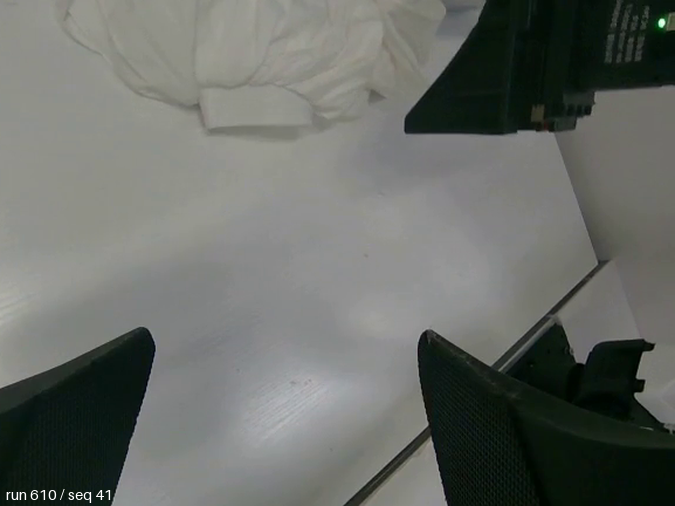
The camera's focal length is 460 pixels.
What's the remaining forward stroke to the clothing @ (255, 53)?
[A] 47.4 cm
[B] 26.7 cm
B
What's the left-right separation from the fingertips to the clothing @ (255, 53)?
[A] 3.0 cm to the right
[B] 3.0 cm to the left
B
